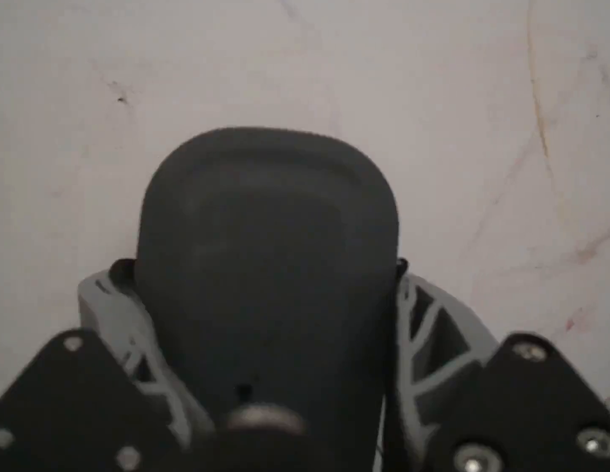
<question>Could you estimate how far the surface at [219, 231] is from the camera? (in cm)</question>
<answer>9.5 cm.</answer>
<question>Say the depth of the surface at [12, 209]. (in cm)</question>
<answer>9.4 cm.</answer>
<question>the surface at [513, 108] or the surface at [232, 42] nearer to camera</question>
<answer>The surface at [232, 42].</answer>
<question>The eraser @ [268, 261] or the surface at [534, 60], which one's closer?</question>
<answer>The eraser @ [268, 261].</answer>
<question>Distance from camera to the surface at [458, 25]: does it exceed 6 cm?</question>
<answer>Yes.</answer>
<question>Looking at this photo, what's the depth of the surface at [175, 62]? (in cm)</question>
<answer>9.6 cm.</answer>
